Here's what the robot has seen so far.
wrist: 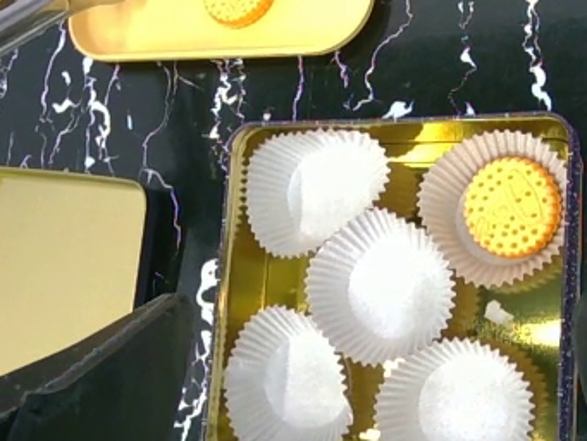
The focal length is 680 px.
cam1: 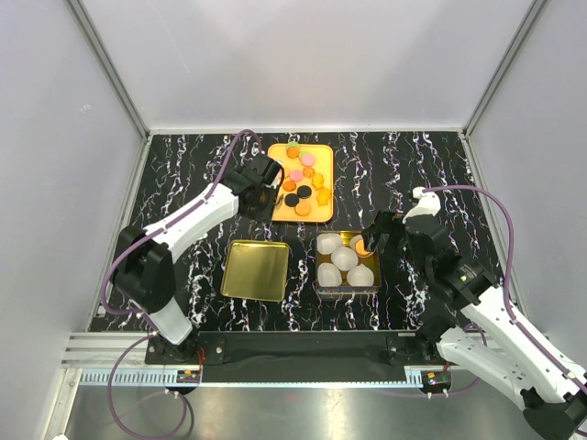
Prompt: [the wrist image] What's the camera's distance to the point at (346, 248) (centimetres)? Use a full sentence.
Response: The point at (346, 248) appears at a camera distance of 33.2 centimeters.

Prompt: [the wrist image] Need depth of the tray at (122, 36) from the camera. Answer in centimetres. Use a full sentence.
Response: The photo places the tray at (122, 36) at a depth of 46.6 centimeters.

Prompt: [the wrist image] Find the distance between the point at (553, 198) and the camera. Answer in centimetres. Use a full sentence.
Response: From the lens, the point at (553, 198) is about 29.8 centimeters away.

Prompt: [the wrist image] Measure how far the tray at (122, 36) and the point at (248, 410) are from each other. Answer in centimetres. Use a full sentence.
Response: Going straight from the tray at (122, 36) to the point at (248, 410) covers 26.5 centimeters.

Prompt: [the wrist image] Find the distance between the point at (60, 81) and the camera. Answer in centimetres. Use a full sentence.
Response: The camera sees the point at (60, 81) at a depth of 49.1 centimeters.

